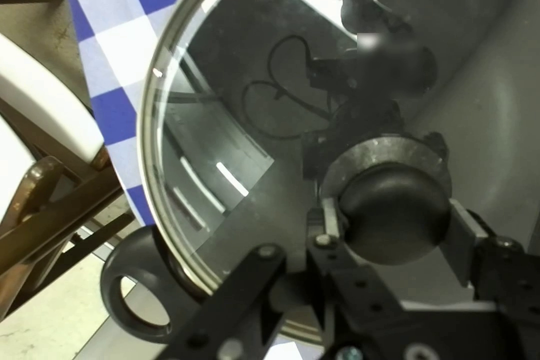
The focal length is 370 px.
The breadth of the black knob @ (395,210) is about 4 cm.
The depth of the black knob @ (395,210) is 15 cm.
